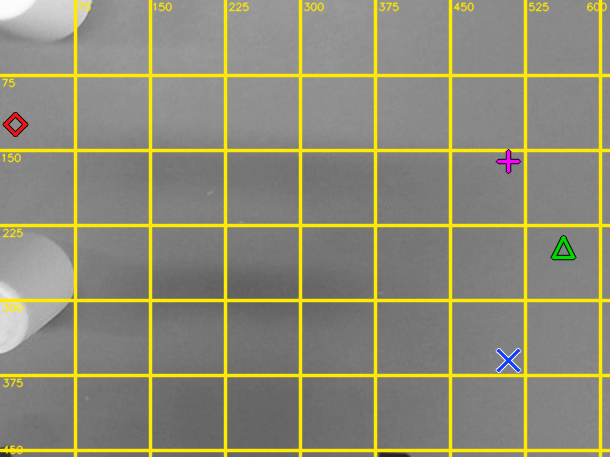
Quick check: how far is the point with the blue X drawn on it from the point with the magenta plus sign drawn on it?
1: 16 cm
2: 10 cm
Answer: 1: 16 cm
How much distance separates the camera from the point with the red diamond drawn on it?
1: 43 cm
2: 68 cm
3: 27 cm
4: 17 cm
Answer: 1: 43 cm
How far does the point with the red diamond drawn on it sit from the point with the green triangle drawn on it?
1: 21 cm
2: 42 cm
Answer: 2: 42 cm
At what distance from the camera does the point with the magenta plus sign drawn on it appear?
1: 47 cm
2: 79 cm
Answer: 1: 47 cm
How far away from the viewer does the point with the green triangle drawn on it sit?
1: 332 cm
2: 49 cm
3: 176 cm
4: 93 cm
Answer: 2: 49 cm
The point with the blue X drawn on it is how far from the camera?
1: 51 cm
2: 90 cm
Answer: 1: 51 cm
